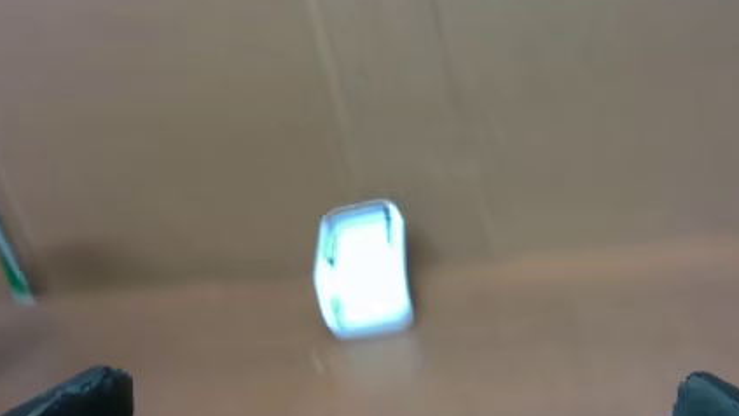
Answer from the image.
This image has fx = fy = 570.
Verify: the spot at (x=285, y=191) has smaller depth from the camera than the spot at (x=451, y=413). No.
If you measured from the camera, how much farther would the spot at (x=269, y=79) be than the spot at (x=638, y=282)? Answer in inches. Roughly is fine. 7
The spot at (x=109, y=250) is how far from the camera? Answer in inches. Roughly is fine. 36
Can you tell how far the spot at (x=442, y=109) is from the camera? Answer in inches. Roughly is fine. 24
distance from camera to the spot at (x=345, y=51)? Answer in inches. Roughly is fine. 25
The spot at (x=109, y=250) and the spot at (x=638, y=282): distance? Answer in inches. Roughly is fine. 30
